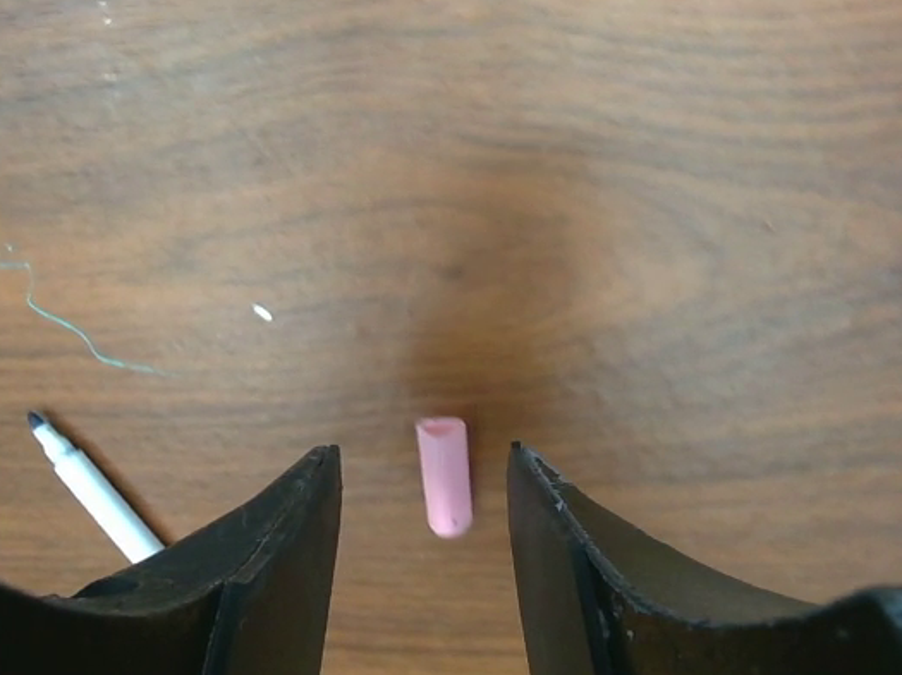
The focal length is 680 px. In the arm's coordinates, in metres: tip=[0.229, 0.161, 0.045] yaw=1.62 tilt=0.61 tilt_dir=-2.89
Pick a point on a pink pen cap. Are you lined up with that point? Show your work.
Pink pen cap: at (442, 437)
Going straight down, the gripper lands at: (440, 410)
Error right in the image ~ 0.001 m
Error up in the image ~ -0.006 m
Image right, in the arm's axes = (cos(yaw), sin(yaw)) = (cos(1.62), sin(1.62)) = (-0.049, 0.999)
Image up, in the arm's axes = (-sin(yaw), cos(yaw)) = (-0.999, -0.049)
Move = error right * image right + error up * image up = 0.001 * (-0.049, 0.999) + (-0.006) * (-0.999, -0.049) = (0.006, 0.001) m
Target = tip + move = (0.229, 0.161) + (0.006, 0.001) = (0.235, 0.162) m
Distance to move = sqrt(0.006**2 + 0.001**2) = 0.006 m
Lined up (within 0.02 m)? 0.006 < 0.02, so yes
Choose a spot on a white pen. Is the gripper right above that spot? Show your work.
White pen: at (76, 471)
Going straight down, the gripper lands at: (440, 410)
Error right in the image ~ -0.106 m
Error up in the image ~ -0.021 m
Image right, in the arm's axes = (cos(yaw), sin(yaw)) = (cos(1.62), sin(1.62)) = (-0.049, 0.999)
Image up, in the arm's axes = (-sin(yaw), cos(yaw)) = (-0.999, -0.049)
Move = error right * image right + error up * image up = -0.106 * (-0.049, 0.999) + (-0.021) * (-0.999, -0.049) = (0.026, -0.105) m
Target = tip + move = (0.229, 0.161) + (0.026, -0.105) = (0.255, 0.056) m
Distance to move = sqrt(0.026**2 + (-0.105)**2) = 0.108 m
Lined up (within 0.02 m)? 0.108 >= 0.02, so no
